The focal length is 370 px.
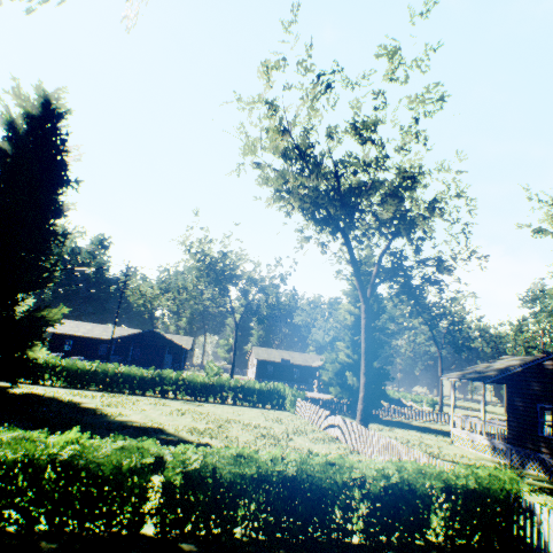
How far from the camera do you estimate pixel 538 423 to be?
18.5 metres

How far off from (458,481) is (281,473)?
14.3ft

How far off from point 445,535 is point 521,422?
15283 millimetres

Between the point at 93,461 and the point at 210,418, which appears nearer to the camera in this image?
the point at 93,461

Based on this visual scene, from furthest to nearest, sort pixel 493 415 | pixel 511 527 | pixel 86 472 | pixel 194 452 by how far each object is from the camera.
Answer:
pixel 493 415 > pixel 511 527 > pixel 194 452 > pixel 86 472

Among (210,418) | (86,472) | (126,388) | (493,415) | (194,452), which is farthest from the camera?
(493,415)

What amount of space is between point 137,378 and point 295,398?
13399 mm

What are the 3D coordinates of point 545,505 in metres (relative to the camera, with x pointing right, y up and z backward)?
(9.99, -8.52, -12.94)

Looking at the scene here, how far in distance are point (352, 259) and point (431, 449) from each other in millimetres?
12674

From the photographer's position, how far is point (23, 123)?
2571 cm

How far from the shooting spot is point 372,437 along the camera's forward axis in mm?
16668

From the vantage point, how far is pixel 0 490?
683cm

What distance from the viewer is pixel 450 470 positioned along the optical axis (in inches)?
364

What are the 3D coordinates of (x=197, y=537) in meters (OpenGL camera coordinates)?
(-1.58, -5.35, -7.36)

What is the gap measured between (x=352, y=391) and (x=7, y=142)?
1256 inches

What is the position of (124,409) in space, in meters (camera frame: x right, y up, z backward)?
(-9.33, -8.27, -22.76)

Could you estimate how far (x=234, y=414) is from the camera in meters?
25.9

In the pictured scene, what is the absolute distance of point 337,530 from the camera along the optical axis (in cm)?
769

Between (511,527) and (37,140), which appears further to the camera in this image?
(37,140)

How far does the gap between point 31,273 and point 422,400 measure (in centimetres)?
5136

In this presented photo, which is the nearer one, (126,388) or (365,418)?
(365,418)

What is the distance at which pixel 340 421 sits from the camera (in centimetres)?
2063

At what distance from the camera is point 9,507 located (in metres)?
6.79
